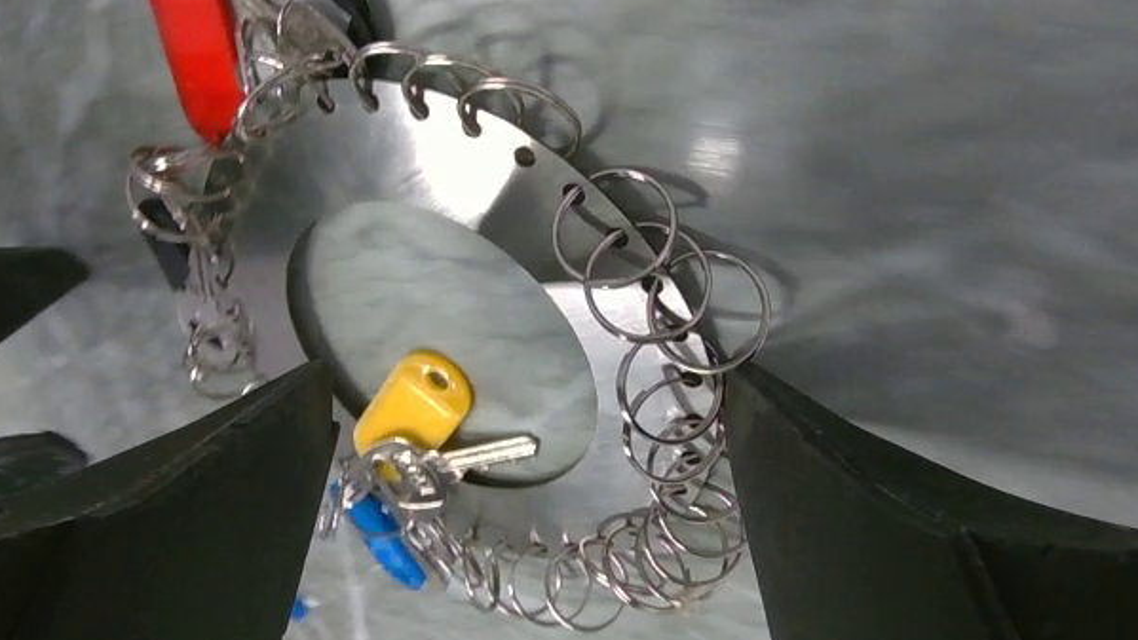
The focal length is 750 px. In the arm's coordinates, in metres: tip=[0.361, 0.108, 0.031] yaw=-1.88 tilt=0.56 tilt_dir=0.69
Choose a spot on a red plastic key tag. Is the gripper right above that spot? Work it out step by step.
Red plastic key tag: at (189, 4)
Where the gripper would land: (565, 330)
Error right in the image: about -0.084 m
Error up in the image: about 0.061 m
Image right, in the arm's axes = (cos(yaw), sin(yaw)) = (cos(-1.88), sin(-1.88)) = (-0.304, -0.953)
Image up, in the arm's axes = (-sin(yaw), cos(yaw)) = (0.953, -0.304)
Move = error right * image right + error up * image up = -0.084 * (-0.304, -0.953) + 0.061 * (0.953, -0.304) = (0.084, 0.062) m
Target = tip + move = (0.361, 0.108) + (0.084, 0.062) = (0.445, 0.170) m
Length of the move = sqrt(0.084^2 + 0.062^2) = 0.104 m
Lined up (within 0.02 m)? 0.104 >= 0.02, so no
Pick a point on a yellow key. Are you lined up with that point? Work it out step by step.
Yellow key: at (420, 403)
Where the gripper would land: (565, 330)
Error right in the image: about -0.039 m
Error up in the image: about -0.035 m
Image right, in the arm's axes = (cos(yaw), sin(yaw)) = (cos(-1.88), sin(-1.88)) = (-0.304, -0.953)
Image up, in the arm's axes = (-sin(yaw), cos(yaw)) = (0.953, -0.304)
Move = error right * image right + error up * image up = -0.039 * (-0.304, -0.953) + (-0.035) * (0.953, -0.304) = (-0.021, 0.048) m
Target = tip + move = (0.361, 0.108) + (-0.021, 0.048) = (0.340, 0.156) m
Length of the move = sqrt((-0.021)^2 + 0.048^2) = 0.052 m
Lined up (within 0.02 m)? 0.052 >= 0.02, so no
